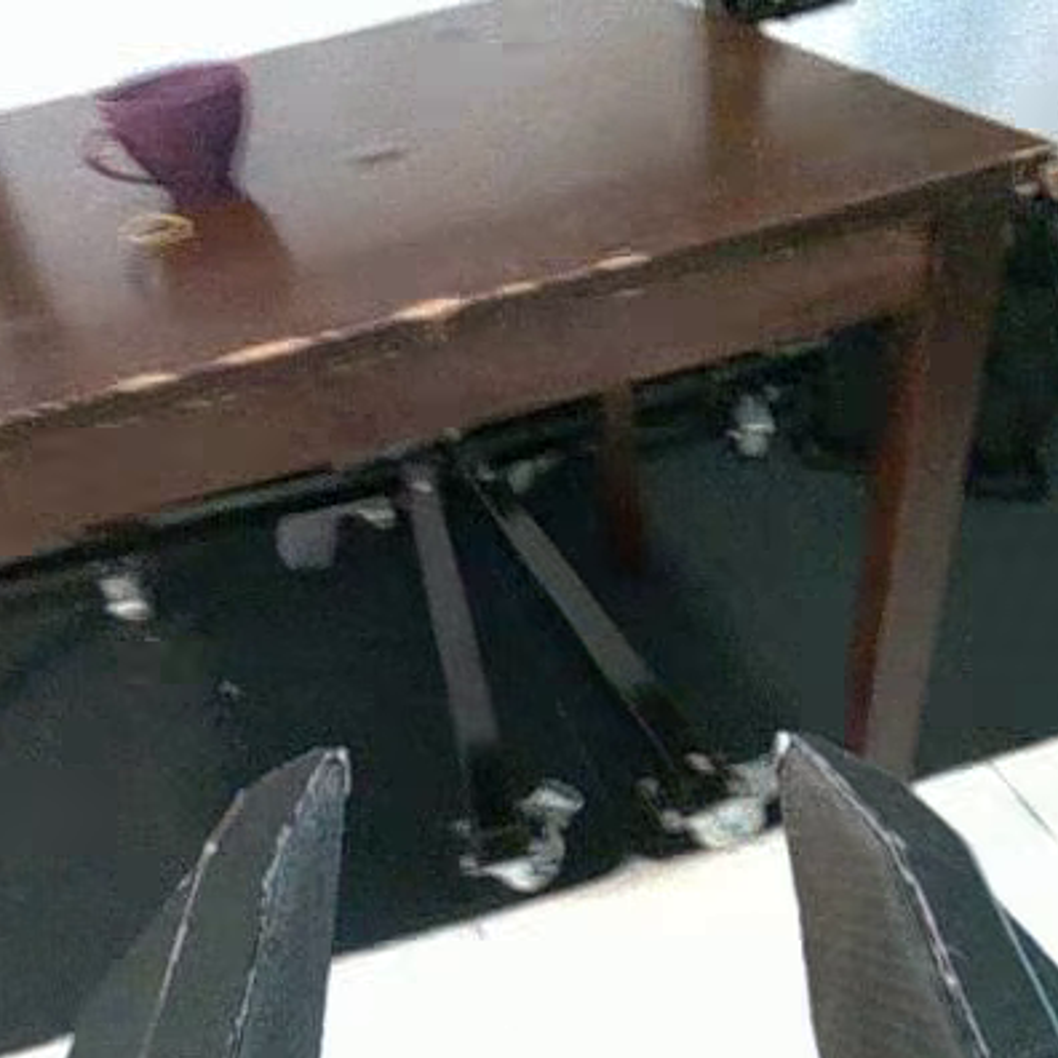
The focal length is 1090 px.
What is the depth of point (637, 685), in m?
1.026
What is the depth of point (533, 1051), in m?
0.912
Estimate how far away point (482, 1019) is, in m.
0.942
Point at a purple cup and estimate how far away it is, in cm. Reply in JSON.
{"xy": [177, 118], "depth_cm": 63.3}
